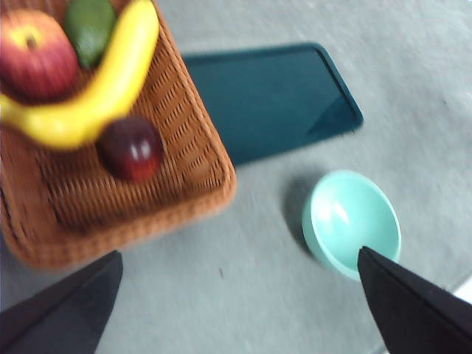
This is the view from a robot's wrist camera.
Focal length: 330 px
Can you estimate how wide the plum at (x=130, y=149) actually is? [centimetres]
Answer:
5.8 centimetres
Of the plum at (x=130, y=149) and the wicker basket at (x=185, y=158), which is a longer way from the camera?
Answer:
the wicker basket
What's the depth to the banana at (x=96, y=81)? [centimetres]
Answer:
33.4 centimetres
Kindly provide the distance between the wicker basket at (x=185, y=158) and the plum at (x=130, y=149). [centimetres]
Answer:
7.7 centimetres
